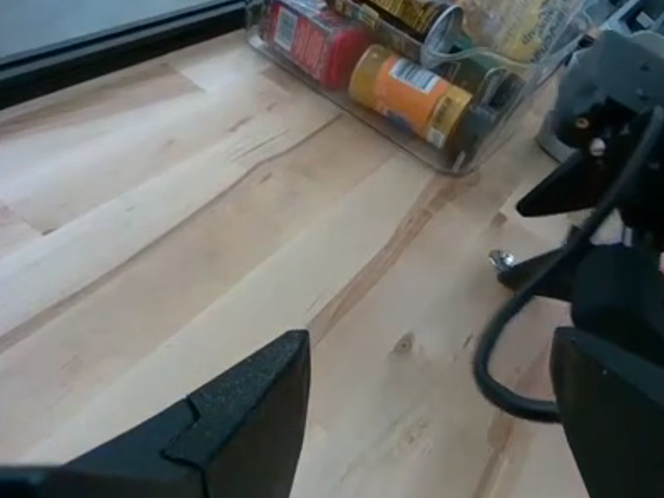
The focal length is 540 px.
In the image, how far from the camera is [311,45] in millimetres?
426

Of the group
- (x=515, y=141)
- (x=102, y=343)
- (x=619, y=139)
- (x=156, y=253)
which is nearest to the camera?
(x=619, y=139)

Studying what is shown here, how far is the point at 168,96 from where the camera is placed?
0.393m

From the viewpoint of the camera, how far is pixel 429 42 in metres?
0.388

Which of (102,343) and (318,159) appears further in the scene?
(318,159)

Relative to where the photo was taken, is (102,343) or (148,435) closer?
(148,435)

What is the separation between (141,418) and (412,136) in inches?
10.73

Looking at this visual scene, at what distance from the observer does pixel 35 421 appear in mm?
230

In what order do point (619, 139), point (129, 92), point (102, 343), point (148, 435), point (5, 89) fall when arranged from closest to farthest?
point (148, 435), point (619, 139), point (102, 343), point (5, 89), point (129, 92)

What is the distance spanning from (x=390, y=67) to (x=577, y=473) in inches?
11.75

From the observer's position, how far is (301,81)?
0.445 m

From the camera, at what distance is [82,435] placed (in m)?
0.231

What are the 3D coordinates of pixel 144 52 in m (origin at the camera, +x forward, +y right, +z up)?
(0.411, -0.135, 0.143)

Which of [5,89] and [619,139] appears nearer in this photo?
[619,139]

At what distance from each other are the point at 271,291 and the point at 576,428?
0.222 m

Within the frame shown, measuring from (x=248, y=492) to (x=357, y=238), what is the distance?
0.901 ft

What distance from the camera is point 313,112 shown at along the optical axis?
0.422m

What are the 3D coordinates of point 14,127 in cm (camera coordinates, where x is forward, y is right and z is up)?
(33.8, -18.6, 7.1)

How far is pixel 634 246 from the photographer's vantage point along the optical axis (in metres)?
0.243

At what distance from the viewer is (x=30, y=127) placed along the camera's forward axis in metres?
0.341

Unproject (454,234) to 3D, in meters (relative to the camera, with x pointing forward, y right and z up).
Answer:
(0.368, 0.085, 0.010)

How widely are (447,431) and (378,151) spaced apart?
22.0 cm

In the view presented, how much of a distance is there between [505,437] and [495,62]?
0.933 feet
